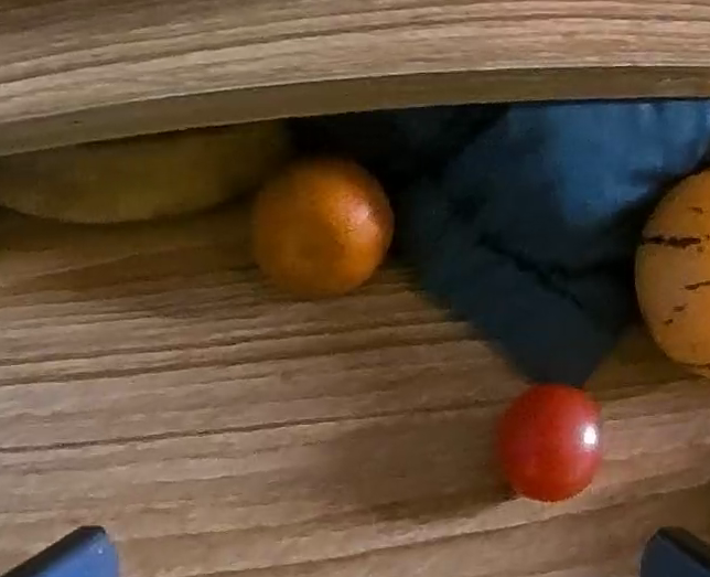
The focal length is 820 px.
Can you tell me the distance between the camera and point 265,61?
14.1cm

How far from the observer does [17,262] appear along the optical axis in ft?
0.640

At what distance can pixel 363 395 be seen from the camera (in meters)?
0.183

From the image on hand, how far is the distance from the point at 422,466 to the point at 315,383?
31 mm

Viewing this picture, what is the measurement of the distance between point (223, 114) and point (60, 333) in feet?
0.251

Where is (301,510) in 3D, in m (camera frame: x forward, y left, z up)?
(0.172, 0.012, -0.048)

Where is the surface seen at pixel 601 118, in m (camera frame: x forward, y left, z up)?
(0.156, -0.049, 0.034)

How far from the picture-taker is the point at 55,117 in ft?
0.457

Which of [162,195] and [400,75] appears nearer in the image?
[400,75]

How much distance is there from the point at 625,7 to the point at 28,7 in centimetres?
11.8

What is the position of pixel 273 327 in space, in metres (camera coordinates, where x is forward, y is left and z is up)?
(0.189, 0.019, -0.009)

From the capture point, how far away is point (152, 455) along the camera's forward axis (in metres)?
0.177

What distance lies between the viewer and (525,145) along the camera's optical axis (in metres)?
0.159

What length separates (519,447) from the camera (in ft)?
0.530

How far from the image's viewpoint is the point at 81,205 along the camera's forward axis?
0.184 meters

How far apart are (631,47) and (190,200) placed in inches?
4.11

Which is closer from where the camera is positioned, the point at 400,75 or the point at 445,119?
the point at 400,75

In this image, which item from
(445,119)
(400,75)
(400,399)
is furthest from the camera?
(400,399)

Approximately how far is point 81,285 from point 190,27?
7.8 cm

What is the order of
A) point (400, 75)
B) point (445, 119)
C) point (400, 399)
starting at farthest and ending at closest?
point (400, 399) → point (445, 119) → point (400, 75)

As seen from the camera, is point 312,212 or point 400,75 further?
point 312,212

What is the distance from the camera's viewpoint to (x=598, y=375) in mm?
184

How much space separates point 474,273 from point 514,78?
50 mm
